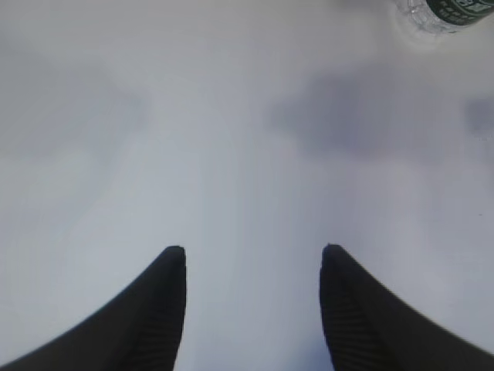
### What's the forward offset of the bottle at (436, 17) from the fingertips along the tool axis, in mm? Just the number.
208

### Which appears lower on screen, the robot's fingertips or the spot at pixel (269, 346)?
the spot at pixel (269, 346)

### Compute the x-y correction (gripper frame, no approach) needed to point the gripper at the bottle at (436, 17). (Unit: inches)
5.4 right and 3.1 up

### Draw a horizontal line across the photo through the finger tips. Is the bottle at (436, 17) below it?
no

